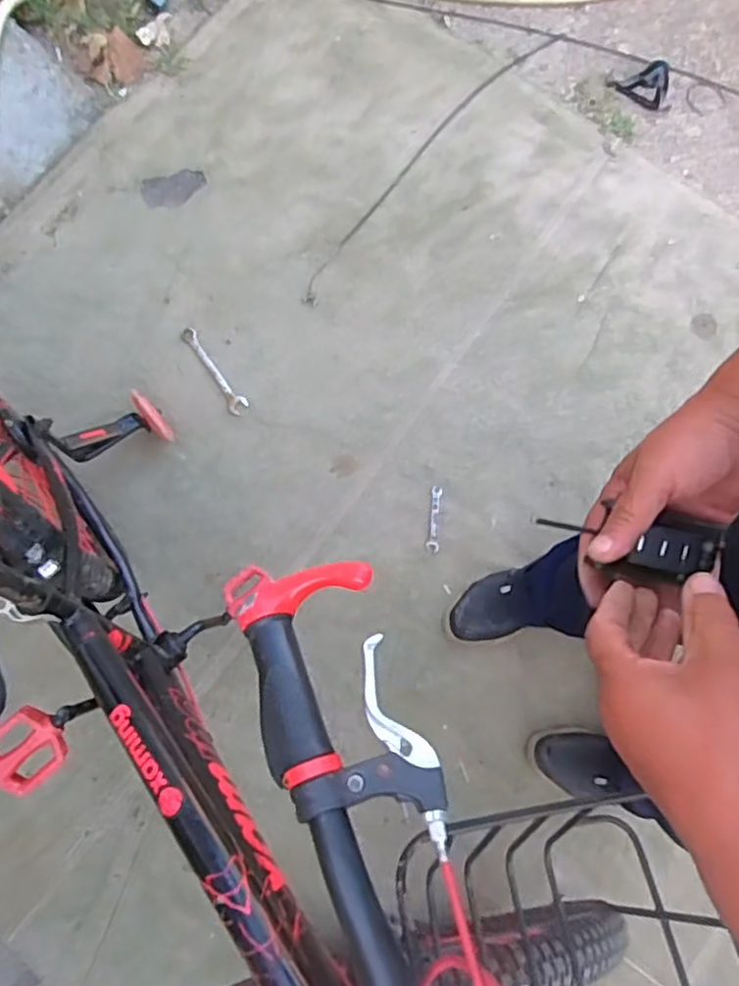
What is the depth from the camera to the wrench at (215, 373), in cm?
121.2
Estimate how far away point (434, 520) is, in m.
1.17
